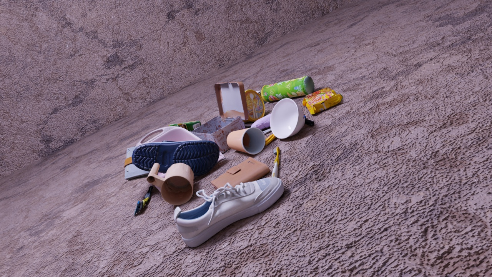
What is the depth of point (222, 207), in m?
0.70
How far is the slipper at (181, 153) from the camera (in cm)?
105.1
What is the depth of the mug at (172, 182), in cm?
95.7
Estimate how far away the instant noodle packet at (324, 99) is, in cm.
114.0
